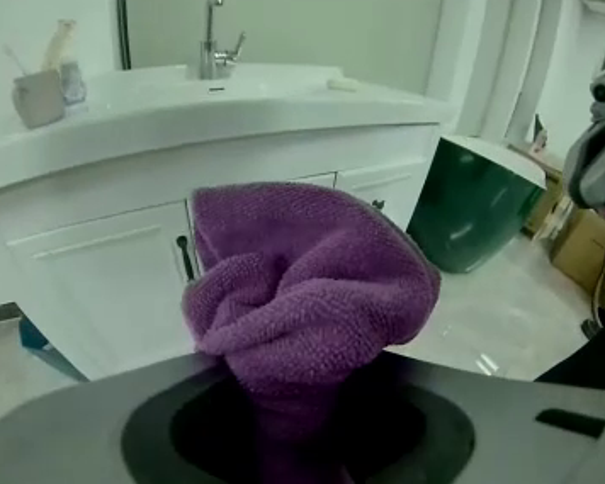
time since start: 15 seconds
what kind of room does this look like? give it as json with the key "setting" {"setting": "bathroom"}
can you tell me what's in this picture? a bunched-up purple cloth is held up in front of a white sink cabinet with a tap on top, and there's a dark green, white-topped object off to the right.
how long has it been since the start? it's been 15 seconds since the start.
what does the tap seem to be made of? shiny metal, maybe chrome
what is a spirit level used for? it's used to check whether a surface is perfectly horizontal or vertical.
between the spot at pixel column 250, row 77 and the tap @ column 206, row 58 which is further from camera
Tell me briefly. That's the spot at pixel column 250, row 77.
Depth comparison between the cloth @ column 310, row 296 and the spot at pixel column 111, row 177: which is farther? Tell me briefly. The spot at pixel column 111, row 177 is further.
